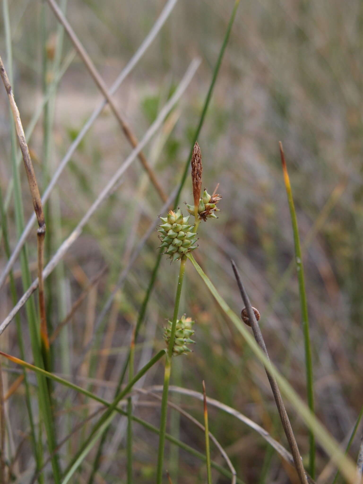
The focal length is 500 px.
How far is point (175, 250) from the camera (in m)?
0.097
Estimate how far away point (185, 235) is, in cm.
9.7
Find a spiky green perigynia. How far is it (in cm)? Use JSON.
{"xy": [176, 235], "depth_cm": 9.7}
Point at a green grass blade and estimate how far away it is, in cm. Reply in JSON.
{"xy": [26, 284], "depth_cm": 14.2}
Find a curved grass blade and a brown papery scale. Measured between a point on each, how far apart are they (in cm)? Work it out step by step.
Curved grass blade: pixel (303, 306), depth ≈ 12.6 cm
Brown papery scale: pixel (196, 173), depth ≈ 9.7 cm
Offset across the image ≈ 4.1 cm
Depth offset = 12.6 − 9.7 = 2.9 cm
Straight-line distance = √(offset across the image² + depth offset²) = √(4.1² + 2.9²) = 5.0 cm
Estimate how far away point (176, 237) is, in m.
0.097
